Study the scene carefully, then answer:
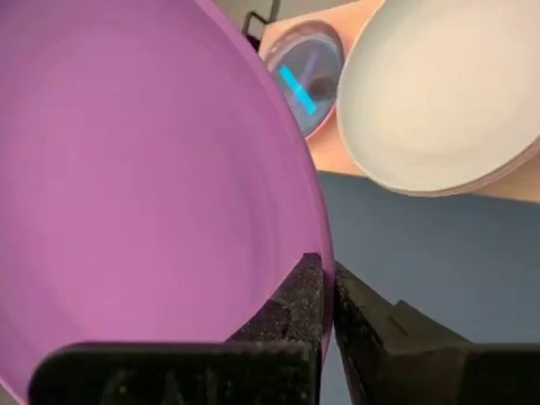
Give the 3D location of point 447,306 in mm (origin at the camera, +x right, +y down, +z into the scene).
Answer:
(214, 126, 428)

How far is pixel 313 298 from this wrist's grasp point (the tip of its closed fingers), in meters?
0.03

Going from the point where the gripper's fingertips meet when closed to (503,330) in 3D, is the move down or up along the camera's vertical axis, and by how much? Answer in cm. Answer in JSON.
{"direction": "down", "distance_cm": 12.0}

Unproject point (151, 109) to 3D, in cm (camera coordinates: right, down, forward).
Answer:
(-4.3, -3.4, 13.5)

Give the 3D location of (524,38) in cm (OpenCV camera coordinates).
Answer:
(19.9, -12.8, 27.4)

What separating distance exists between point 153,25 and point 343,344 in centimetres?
11.2

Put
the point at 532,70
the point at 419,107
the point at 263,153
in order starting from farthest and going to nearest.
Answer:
1. the point at 419,107
2. the point at 532,70
3. the point at 263,153

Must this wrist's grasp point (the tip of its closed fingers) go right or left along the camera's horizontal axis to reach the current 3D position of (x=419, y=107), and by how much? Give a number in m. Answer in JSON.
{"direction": "right", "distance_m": 0.124}

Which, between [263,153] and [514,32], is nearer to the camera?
[263,153]

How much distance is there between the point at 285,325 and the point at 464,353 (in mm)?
34

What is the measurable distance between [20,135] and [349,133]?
0.859 ft

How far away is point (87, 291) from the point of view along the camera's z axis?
0.17 metres

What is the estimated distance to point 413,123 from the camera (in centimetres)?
33.2

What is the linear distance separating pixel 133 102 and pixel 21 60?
2.06 inches

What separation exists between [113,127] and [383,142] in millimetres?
255

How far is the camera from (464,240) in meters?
0.43

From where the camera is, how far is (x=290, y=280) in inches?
3.38

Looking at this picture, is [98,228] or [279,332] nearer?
[279,332]

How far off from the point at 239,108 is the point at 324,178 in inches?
19.18

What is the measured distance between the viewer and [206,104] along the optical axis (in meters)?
0.12

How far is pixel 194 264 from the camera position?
14.7 centimetres

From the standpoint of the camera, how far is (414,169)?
0.31 metres

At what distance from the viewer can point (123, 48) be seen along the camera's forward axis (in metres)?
0.13

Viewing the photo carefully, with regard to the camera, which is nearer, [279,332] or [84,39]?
[279,332]

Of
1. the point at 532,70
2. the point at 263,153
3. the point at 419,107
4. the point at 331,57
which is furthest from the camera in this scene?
the point at 331,57

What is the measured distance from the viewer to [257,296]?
0.437 feet

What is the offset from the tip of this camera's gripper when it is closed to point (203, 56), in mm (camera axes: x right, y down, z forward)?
(-36, -65, 7)
